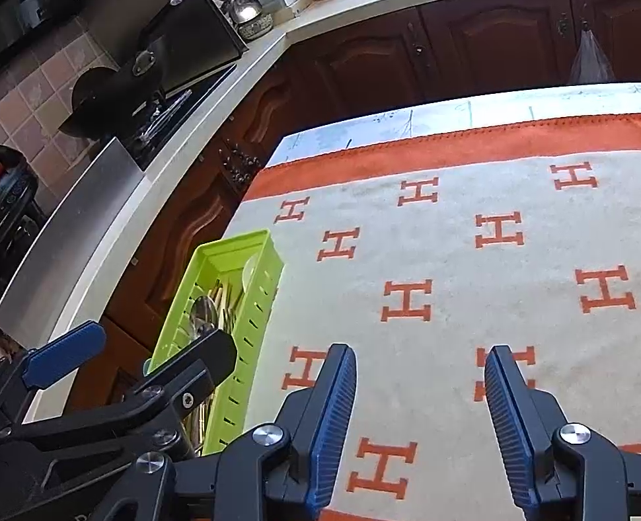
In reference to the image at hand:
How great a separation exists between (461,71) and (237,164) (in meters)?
0.600

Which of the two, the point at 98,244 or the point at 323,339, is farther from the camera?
the point at 98,244

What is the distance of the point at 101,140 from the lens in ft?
2.749

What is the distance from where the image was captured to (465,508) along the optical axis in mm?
223

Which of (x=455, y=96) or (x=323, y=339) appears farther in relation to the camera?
(x=455, y=96)

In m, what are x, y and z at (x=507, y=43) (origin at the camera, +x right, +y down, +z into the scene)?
(0.429, -0.540, 0.810)

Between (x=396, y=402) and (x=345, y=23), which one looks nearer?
(x=396, y=402)

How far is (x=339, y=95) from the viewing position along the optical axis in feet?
3.516

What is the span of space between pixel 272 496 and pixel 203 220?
702 mm

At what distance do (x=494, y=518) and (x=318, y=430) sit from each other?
0.211 m

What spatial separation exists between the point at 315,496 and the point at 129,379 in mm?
568

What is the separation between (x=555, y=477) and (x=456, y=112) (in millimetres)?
557

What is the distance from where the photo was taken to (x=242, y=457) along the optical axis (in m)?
0.076

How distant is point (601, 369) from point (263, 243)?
345mm

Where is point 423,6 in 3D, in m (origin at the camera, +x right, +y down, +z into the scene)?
(0.211, -0.609, 0.810)

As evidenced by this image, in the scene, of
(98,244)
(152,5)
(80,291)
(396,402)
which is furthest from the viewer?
(152,5)

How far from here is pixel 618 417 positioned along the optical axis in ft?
0.674

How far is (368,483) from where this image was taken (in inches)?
10.59

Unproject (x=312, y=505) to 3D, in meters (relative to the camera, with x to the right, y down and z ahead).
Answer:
(-0.004, 0.047, 0.069)

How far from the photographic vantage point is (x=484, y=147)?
1.478ft

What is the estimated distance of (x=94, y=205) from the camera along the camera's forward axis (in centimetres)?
55.7

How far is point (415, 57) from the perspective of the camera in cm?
91.6

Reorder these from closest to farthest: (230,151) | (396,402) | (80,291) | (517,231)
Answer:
(396,402) → (517,231) → (80,291) → (230,151)
